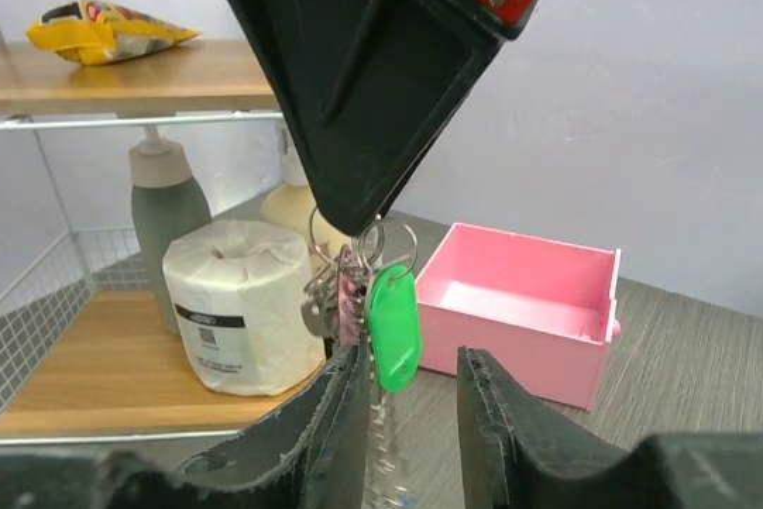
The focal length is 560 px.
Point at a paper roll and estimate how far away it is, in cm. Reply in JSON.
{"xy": [236, 275], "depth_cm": 38.6}
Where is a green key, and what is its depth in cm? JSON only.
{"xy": [392, 312], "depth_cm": 15.8}
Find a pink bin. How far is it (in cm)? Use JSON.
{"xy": [530, 301], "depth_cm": 57.7}
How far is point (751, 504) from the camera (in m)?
0.033
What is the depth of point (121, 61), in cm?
37.2
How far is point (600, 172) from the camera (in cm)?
63.3
